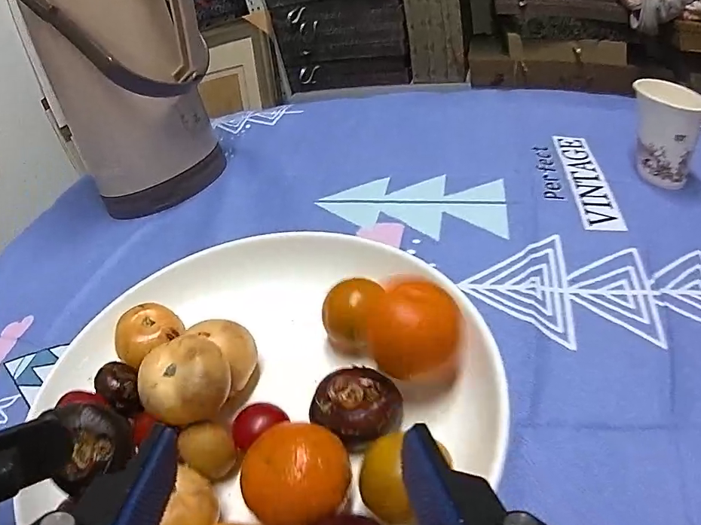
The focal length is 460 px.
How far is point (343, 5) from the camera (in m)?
1.09
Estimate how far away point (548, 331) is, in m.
0.23
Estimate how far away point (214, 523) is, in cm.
18.0
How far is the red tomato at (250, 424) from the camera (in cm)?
20.4
